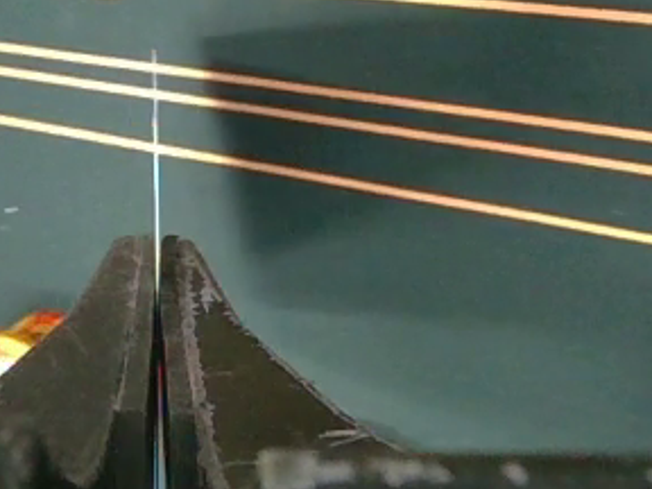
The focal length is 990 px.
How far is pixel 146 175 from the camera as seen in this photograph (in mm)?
221

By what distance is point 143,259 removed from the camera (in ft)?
0.43

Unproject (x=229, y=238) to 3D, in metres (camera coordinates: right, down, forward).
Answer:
(-0.022, -0.001, 0.220)

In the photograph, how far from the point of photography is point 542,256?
19.3 centimetres

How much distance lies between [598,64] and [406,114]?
0.04m

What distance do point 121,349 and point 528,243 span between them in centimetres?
11.2

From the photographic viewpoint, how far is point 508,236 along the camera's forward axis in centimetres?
19.4

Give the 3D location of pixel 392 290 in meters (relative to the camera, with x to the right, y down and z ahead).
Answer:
(0.013, 0.009, 0.210)

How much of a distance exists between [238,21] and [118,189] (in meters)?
0.06

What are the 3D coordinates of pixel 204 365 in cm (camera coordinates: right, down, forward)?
(-1.2, 1.1, 9.5)

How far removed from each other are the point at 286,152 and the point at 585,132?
0.06m

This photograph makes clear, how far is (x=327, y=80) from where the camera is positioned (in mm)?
192

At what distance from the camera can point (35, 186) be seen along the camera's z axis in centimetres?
23.6

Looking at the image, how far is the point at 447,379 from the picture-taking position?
0.21m

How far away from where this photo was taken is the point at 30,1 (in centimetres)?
20.9

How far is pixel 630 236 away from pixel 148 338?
0.11 m

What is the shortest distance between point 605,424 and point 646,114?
0.07 metres

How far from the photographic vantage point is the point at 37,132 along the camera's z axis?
0.744 feet
